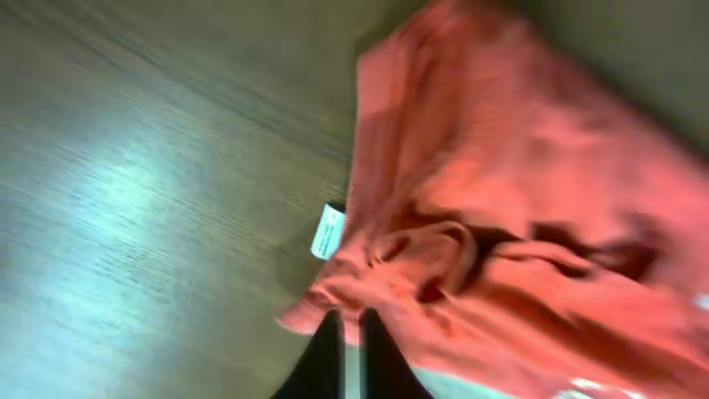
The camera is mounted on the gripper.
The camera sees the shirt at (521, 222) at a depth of 16.7 centimeters.
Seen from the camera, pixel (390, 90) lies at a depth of 16.2 centimeters.
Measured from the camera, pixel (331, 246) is 20.7 centimeters away.
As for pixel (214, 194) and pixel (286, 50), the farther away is pixel (214, 194).
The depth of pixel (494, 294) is 18.0 centimeters.
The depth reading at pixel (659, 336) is 18.9 centimeters.
